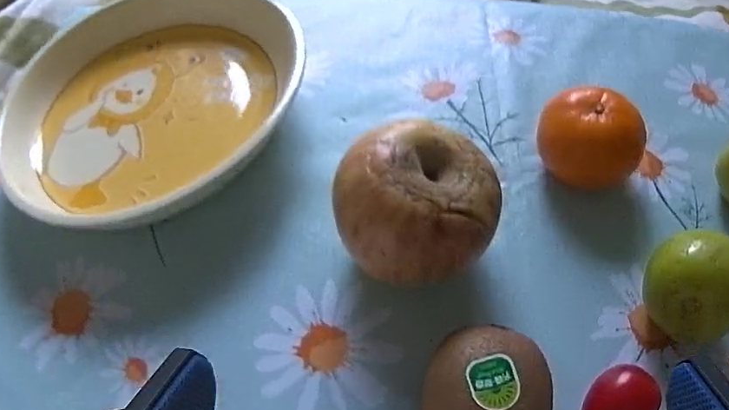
Sliding the dish at <12, 123> over to the apple would move it in the image in this vertical direction: down.
Since the dish at <12, 123> won't move, the apple must go to the left in the image to meet it.
From the camera's view, relative to the kiwi, the dish at <12, 123> is on the left.
In image terms, the vertical direction the kiwi must move to reach the dish at <12, 123> is up.
